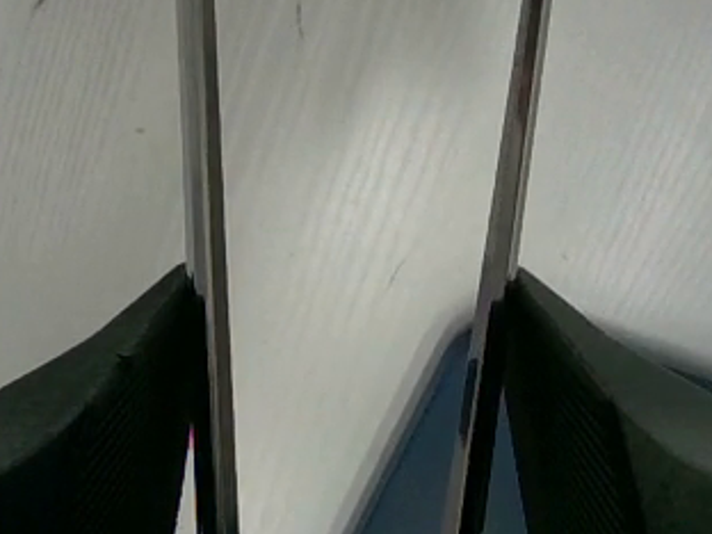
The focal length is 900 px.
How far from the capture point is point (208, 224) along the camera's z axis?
10.42 inches

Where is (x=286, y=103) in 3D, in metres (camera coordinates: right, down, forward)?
(-0.019, -0.046, 0.247)

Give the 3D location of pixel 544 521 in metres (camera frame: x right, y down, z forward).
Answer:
(0.022, 0.029, 0.106)

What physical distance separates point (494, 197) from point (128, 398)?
0.180m

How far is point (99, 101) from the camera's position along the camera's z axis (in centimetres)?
24.8

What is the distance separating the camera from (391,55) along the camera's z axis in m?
0.241

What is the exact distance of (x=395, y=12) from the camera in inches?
9.27

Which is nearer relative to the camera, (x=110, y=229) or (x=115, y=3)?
(x=115, y=3)

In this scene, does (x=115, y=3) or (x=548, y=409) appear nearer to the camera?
(x=548, y=409)

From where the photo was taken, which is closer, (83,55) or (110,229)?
(83,55)

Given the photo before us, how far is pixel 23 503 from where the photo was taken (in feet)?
0.216

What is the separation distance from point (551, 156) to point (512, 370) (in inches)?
5.55

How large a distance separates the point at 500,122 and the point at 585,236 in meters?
0.045

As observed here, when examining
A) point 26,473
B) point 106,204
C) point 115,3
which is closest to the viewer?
point 26,473

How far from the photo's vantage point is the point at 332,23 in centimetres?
23.7

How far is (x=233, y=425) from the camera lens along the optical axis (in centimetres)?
29.8

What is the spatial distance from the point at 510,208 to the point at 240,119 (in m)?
0.082

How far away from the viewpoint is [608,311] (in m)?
0.277

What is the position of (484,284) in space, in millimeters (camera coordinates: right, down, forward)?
(39, 5, 273)

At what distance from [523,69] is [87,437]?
18.7cm

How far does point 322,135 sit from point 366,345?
7.0 cm

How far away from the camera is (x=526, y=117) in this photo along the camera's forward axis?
248 millimetres

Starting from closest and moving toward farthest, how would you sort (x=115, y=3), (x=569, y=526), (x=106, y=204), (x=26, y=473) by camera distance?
(x=26, y=473)
(x=569, y=526)
(x=115, y=3)
(x=106, y=204)
